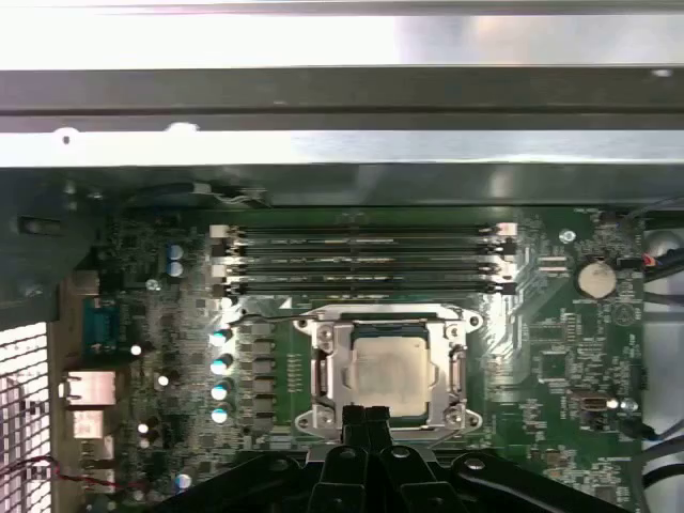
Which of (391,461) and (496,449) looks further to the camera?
(496,449)

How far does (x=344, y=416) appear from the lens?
0.482 feet

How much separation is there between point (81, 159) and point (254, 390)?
0.17 m

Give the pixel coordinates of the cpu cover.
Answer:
(324, 369)

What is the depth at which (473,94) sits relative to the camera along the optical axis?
82 mm

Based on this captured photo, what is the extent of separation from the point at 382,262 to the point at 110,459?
0.18 metres

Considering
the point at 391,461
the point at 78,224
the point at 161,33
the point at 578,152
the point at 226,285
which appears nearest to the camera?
the point at 578,152

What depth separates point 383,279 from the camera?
23.1 cm

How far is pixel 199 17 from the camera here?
25.3 cm

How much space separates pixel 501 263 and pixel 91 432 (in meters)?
0.22

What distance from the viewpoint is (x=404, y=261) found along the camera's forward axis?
231 mm

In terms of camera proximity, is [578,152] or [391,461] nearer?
[578,152]

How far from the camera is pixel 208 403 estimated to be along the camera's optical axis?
0.765 ft

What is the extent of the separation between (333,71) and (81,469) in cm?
23.8

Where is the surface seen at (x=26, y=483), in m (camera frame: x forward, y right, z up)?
(0.182, -0.136, -0.096)

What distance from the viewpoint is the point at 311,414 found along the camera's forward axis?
232mm

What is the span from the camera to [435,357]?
226 mm

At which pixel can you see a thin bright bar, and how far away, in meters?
(267, 314), 0.232 meters

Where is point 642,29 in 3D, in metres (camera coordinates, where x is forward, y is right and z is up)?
(0.252, 0.182, 0.139)
